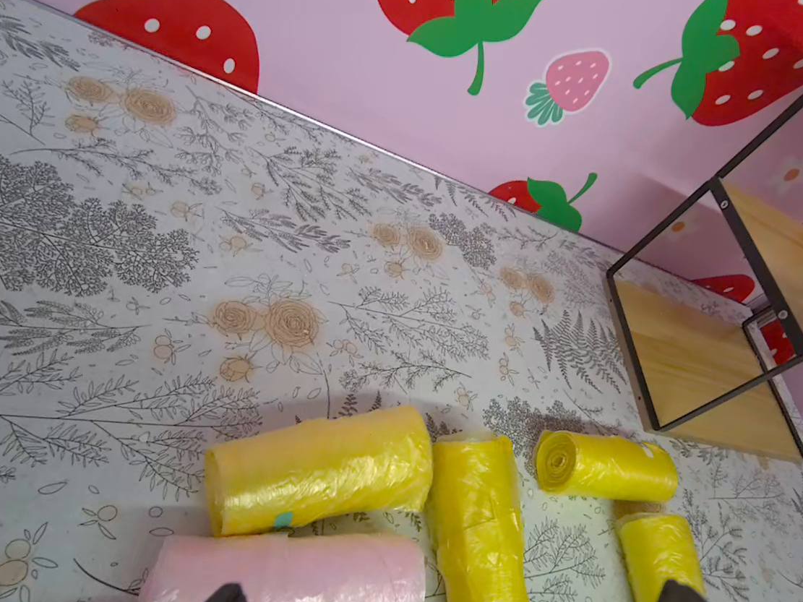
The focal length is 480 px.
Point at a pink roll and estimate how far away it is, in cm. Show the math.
Location: (289, 593)
Endpoints: (139, 600), (424, 600)
Apparent size = 424 − 139 = 285 px
Physical size ≈ 13.7 cm
Distance from the camera = focal length × physical size ÷ apparent size = 480 × 13.7 ÷ 285 = 23.1 cm
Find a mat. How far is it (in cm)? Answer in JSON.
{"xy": [11, 212], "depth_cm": 31.3}
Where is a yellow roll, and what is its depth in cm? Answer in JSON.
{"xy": [481, 551], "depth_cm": 30.2}
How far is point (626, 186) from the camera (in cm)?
63.4
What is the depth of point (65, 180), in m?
0.34
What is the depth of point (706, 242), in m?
0.69
